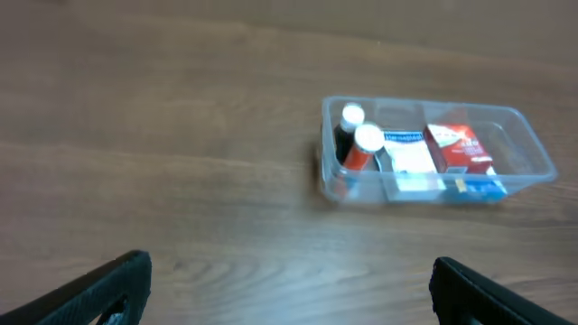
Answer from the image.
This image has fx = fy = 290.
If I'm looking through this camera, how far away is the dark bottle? Estimated at 38.3 centimeters.
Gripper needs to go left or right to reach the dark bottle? Easy: right.
